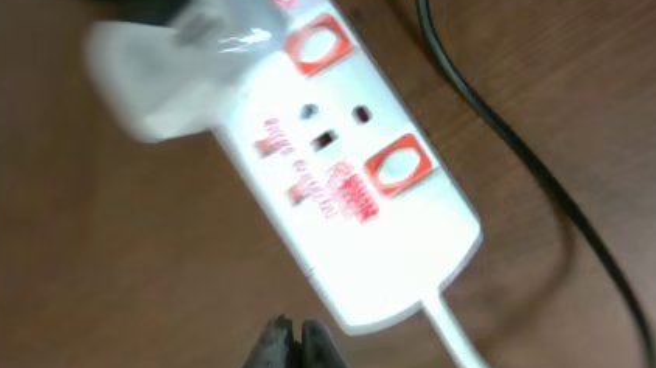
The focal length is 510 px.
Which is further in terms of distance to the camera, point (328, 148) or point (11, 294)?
point (11, 294)

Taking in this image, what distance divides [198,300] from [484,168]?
0.148 m

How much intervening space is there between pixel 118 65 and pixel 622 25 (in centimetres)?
17.9

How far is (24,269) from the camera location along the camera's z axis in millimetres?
277

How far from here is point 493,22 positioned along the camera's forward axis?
0.631ft

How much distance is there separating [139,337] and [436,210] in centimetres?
17.2

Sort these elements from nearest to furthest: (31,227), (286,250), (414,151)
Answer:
(414,151), (286,250), (31,227)

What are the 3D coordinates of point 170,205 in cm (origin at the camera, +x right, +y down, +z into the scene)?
(-7.7, 1.0, 24.4)

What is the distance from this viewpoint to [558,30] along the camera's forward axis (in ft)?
0.615

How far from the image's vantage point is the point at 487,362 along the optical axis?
0.217 m

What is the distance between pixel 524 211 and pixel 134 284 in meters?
0.190

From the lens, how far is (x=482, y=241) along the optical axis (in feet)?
0.684

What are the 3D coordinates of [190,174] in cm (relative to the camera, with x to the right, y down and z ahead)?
(-6.6, -0.5, 23.9)

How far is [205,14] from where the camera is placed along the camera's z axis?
16.1 cm

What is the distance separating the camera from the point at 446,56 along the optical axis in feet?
0.649

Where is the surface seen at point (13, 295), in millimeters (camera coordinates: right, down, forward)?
(-181, 64, 282)

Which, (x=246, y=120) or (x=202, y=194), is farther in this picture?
(x=202, y=194)

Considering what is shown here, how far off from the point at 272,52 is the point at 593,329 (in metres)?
0.164

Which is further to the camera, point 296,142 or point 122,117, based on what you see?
point 122,117

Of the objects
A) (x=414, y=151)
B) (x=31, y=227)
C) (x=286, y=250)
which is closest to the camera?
(x=414, y=151)

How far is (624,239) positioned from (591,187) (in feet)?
0.076

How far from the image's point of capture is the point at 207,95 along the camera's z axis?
0.580ft

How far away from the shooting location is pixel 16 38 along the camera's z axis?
25.3 cm
